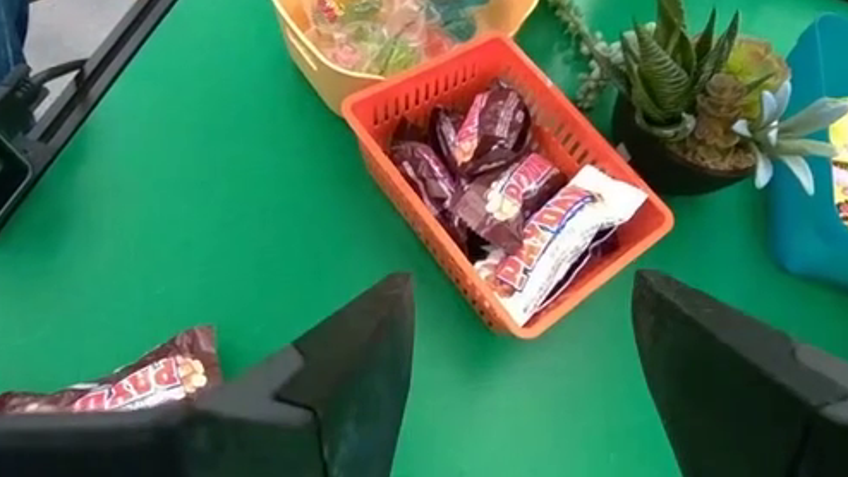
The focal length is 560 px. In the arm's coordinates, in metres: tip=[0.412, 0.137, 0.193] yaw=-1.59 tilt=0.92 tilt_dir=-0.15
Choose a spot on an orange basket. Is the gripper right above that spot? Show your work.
Orange basket: at (632, 239)
Where the gripper would land: (420, 449)
Error right in the image: about 0.106 m
Error up in the image: about 0.104 m
Image right, in the arm's axes = (cos(yaw), sin(yaw)) = (cos(-1.59), sin(-1.59)) = (-0.019, -1.000)
Image up, in the arm's axes = (-sin(yaw), cos(yaw)) = (1.000, -0.019)
Move = error right * image right + error up * image up = 0.106 * (-0.019, -1.000) + 0.104 * (1.000, -0.019) = (0.102, -0.108) m
New position = tip + move = (0.412, 0.137) + (0.102, -0.108) = (0.514, 0.029) m
Length of the move = sqrt(0.102^2 + (-0.108)^2) = 0.149 m
Lined up (within 0.02 m)? 0.149 >= 0.02, so no
